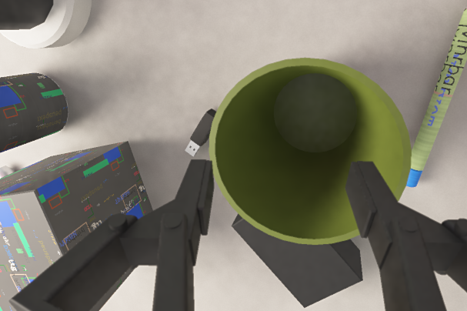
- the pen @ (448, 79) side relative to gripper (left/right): Right.
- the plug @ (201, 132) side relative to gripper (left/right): Left.
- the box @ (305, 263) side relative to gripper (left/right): Right.
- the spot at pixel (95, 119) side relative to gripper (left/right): Left.
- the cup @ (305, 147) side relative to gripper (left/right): Right.
